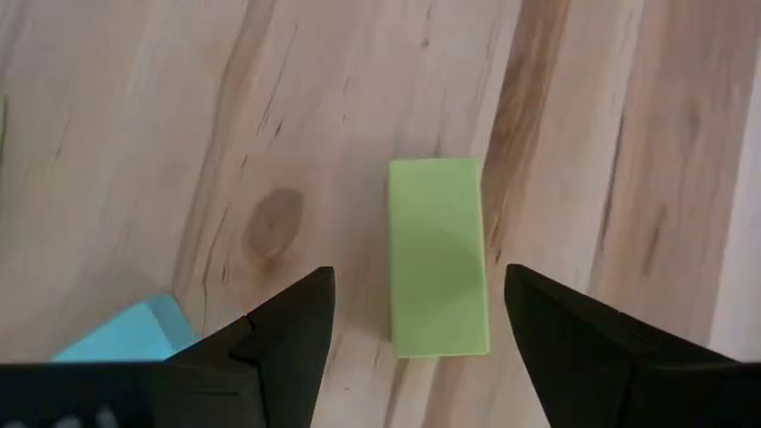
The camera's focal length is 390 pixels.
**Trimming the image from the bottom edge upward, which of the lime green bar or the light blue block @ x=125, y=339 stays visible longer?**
the lime green bar

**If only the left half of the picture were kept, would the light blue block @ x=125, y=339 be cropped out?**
no

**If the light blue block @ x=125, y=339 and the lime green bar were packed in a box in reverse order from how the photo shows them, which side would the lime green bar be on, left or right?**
left

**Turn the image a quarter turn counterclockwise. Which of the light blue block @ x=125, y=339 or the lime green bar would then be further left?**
the lime green bar

